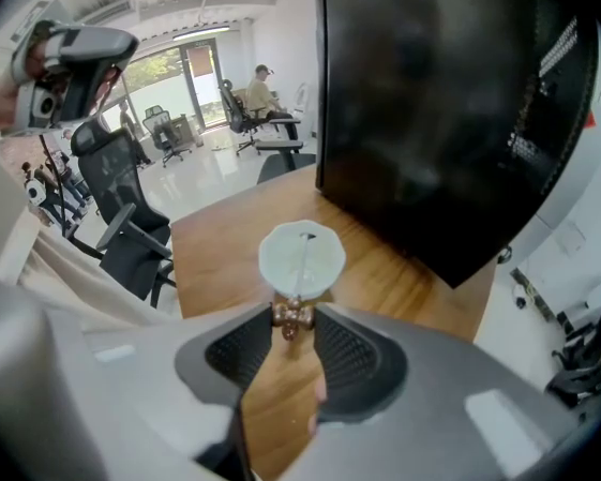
**Question:** I'm wondering how far the white cup at 327,266 is from the wooden table at 210,266.
**Answer:** 216mm

**Question:** Point 291,366 is how far from the camera?
**Answer:** 186mm

**Question:** what is distance between point 207,178 and point 158,171
**Answer:** 1606mm

**Question:** Range to the wooden table at 210,266?
**Answer:** 280mm

